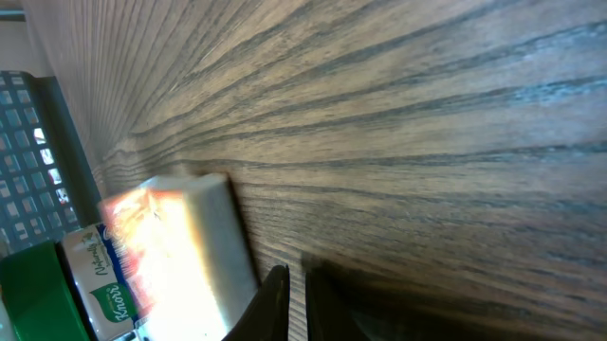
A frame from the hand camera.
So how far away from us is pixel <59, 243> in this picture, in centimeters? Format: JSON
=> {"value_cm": 16.3}
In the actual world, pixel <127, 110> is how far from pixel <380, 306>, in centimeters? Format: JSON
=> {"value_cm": 21.4}
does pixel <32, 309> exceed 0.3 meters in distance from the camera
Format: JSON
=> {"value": false}
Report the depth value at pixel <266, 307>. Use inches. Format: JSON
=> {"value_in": 2.6}
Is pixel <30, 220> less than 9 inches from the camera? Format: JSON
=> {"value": false}
